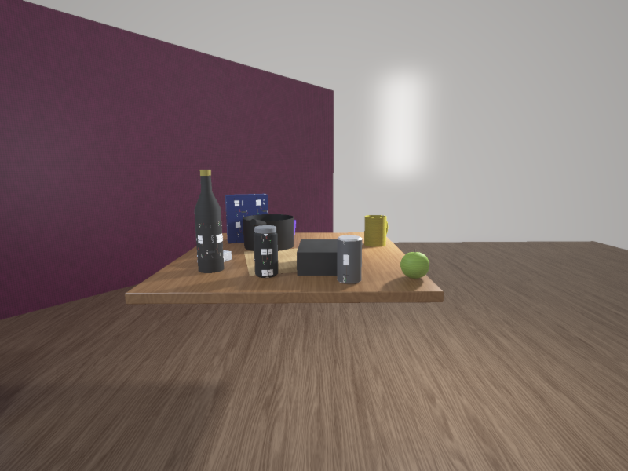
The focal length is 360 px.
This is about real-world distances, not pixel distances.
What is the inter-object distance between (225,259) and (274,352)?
1.38 meters

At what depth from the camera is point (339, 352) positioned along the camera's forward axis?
2.39 metres

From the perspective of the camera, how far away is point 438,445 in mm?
1589

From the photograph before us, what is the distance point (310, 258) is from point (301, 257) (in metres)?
0.03

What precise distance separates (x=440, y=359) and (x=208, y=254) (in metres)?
1.81

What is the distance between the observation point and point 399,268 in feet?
3.64

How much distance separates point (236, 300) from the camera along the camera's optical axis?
0.91 metres

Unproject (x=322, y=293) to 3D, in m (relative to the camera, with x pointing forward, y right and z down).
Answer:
(0.908, 0.021, 0.144)

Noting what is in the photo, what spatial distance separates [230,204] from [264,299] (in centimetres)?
66.3

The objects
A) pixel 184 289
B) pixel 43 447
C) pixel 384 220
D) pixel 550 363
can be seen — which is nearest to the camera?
pixel 184 289

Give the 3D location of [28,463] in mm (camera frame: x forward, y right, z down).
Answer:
(1507, -1180, 943)

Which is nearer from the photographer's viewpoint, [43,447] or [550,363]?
[43,447]

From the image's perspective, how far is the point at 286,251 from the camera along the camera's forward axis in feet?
4.42

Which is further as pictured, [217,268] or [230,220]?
[230,220]

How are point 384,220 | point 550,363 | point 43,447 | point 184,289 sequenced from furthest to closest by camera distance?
1. point 550,363
2. point 43,447
3. point 384,220
4. point 184,289

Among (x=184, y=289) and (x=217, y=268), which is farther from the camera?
(x=217, y=268)

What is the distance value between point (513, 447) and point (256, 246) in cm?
146.6

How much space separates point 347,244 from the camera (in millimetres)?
941

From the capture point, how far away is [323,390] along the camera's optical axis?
6.519 feet

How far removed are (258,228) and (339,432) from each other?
117.3 cm

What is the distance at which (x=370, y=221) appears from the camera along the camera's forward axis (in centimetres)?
140.4

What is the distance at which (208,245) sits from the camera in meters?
1.06

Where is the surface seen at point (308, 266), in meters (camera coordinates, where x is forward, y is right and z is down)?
(1.038, -0.017, 0.088)
